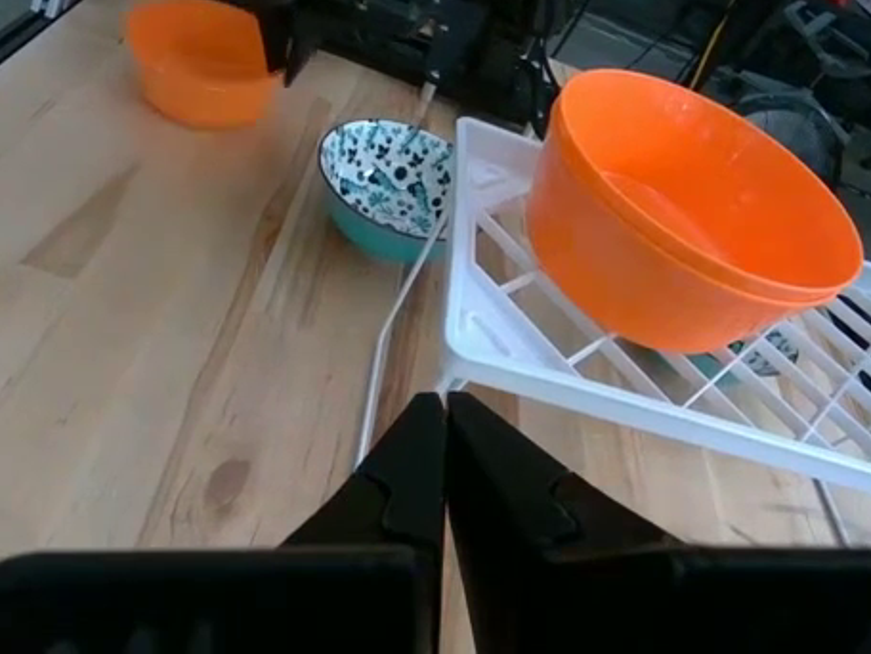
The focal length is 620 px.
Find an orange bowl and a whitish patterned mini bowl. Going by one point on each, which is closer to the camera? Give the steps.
Orange bowl: at (673, 201), depth: about 27.3 cm
Whitish patterned mini bowl: at (388, 174), depth: about 46.0 cm
Depths: 27.3 < 46.0
Closer: orange bowl
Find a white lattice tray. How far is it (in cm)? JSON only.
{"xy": [864, 427], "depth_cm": 23.7}
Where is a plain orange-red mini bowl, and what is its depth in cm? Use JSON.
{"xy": [211, 83], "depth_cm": 43.4}
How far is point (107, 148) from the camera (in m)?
0.423
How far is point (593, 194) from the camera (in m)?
0.197
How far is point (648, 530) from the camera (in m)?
0.061
